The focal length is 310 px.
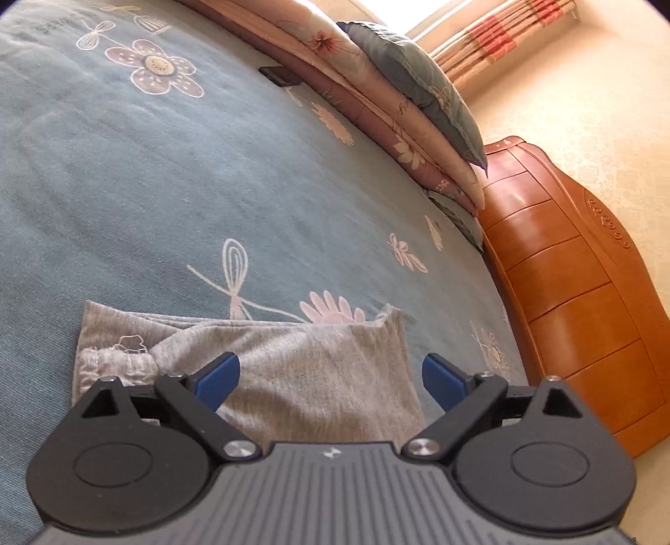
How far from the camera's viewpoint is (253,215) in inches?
12.40

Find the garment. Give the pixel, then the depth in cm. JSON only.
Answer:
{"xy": [310, 348], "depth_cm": 21.9}

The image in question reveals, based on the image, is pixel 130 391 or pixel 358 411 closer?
pixel 130 391

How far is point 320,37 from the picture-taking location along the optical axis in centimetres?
66.3

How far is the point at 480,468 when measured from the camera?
0.156 ft

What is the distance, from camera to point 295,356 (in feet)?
0.673

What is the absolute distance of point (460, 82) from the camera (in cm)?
187.6

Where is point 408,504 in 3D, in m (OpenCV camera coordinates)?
(0.013, 0.037, 0.042)

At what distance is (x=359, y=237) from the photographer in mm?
479

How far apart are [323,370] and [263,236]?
0.159 m

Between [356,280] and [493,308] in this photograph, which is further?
[493,308]

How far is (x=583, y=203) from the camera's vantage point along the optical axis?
1.032m

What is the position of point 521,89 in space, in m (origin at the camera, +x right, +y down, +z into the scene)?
(1.404, -1.429, 1.654)

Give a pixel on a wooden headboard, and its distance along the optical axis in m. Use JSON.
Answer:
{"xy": [577, 302], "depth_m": 0.868}

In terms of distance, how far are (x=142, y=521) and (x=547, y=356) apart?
115.4cm

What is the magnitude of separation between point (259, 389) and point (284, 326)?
63mm

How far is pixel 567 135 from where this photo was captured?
1.261m

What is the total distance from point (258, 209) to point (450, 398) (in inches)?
10.84
